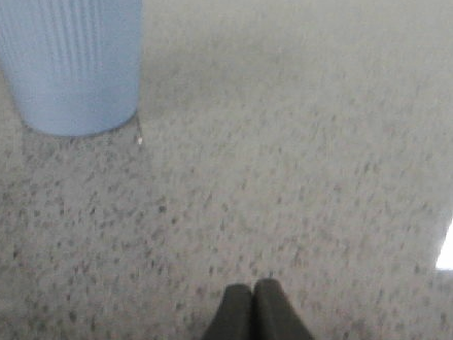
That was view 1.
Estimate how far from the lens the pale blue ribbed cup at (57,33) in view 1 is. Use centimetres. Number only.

21.1

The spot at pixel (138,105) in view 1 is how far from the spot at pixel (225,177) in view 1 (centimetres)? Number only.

7.8

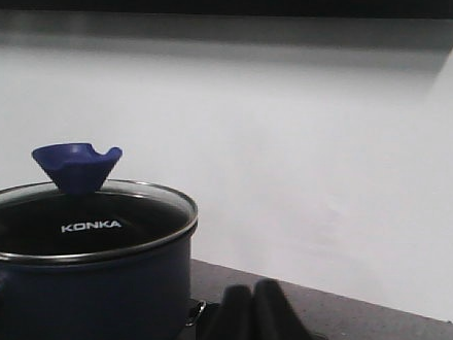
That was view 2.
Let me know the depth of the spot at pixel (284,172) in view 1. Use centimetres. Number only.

22.7

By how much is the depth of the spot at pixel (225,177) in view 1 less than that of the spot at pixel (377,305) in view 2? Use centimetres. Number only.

33.9

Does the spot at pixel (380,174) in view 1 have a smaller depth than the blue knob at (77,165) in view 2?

Yes

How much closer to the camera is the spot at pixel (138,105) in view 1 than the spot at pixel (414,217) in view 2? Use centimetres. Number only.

24.7

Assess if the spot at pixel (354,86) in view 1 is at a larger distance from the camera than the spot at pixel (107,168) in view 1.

Yes

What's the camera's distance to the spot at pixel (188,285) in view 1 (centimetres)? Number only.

17.1

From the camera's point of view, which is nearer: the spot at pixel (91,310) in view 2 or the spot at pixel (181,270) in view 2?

spot at pixel (91,310) in view 2

